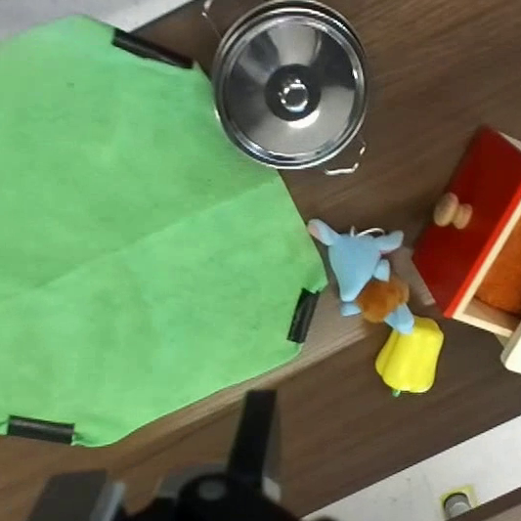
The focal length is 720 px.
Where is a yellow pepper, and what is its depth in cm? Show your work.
Position in the image: (406, 365)
Edge pixels: (401, 390), (416, 316)
Apparent size = √((416 - 401)² + (390 - 316)²) = 76 px
Physical size ≈ 6.1 cm
Depth = focal length × physical size / apparent size = 720 × 6.1 / 76 = 57.8 cm
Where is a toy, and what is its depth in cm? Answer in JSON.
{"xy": [370, 288], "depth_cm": 53.5}
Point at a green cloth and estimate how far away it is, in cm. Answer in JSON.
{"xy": [70, 249], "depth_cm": 50.0}
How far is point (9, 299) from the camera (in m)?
0.507
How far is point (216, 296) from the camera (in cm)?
54.1
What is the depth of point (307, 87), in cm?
44.0
